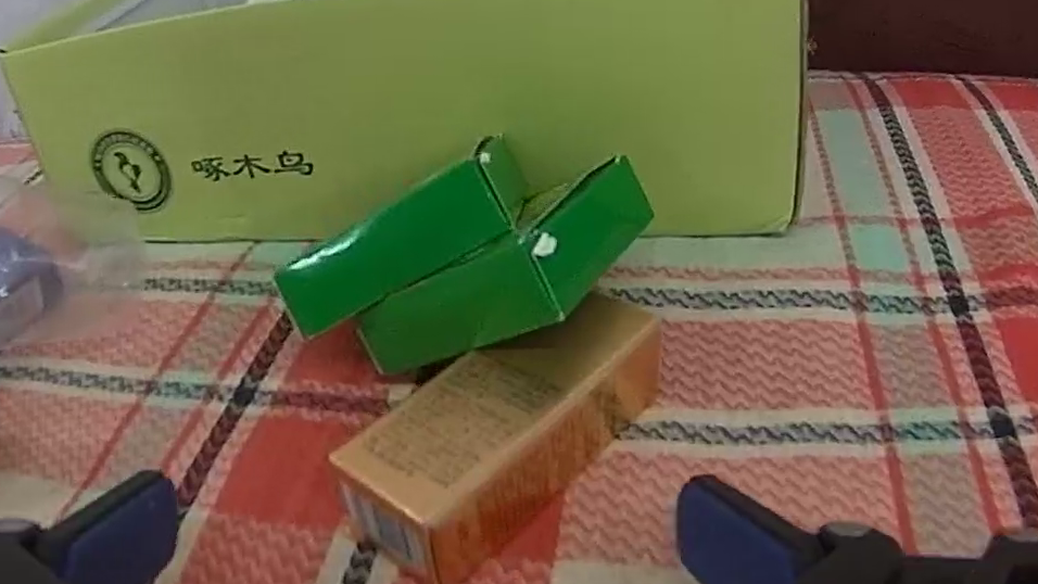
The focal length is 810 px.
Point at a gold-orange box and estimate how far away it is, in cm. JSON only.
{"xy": [507, 436], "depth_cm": 16.5}
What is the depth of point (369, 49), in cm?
23.4
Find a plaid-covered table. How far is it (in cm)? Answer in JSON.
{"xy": [964, 341], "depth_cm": 18.9}
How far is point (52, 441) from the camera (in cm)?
21.9
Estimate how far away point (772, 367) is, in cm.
19.8
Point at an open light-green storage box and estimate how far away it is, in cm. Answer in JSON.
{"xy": [421, 143], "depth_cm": 25.1}
